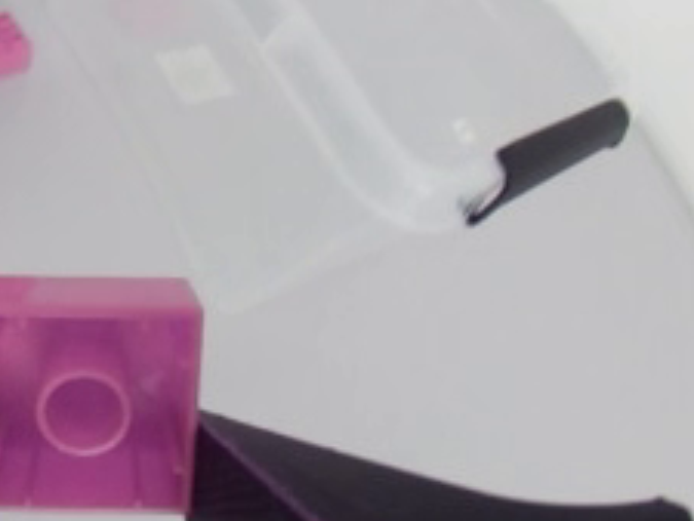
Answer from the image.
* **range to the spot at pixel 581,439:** 451 millimeters
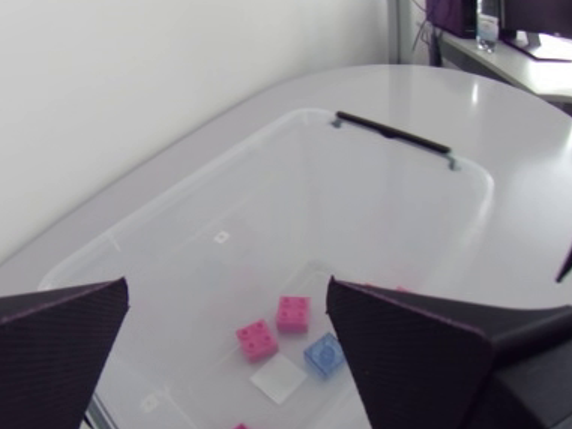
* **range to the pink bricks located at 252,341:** 306 millimeters
